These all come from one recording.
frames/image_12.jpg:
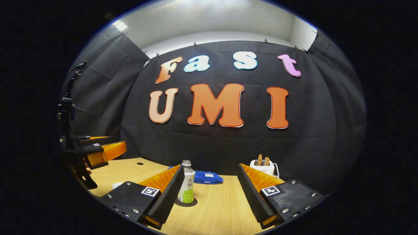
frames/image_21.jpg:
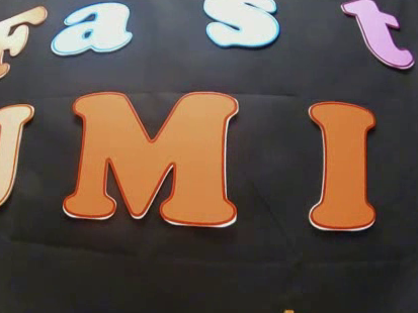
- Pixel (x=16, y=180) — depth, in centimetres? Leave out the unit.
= 59.9
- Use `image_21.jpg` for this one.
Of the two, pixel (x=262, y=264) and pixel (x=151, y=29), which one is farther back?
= pixel (x=151, y=29)
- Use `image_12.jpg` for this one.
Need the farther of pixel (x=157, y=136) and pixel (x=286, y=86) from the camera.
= pixel (x=157, y=136)
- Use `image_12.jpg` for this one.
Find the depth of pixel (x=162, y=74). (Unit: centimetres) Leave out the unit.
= 82.7
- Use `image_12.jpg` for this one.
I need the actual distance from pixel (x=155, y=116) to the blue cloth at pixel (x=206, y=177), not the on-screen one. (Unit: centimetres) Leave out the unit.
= 58.9
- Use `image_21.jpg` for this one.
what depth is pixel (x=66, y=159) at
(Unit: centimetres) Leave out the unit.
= 61.0
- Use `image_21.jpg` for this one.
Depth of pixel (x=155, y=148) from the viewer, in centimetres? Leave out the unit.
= 60.2
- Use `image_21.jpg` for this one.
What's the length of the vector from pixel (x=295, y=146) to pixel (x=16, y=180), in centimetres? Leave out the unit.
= 57.3
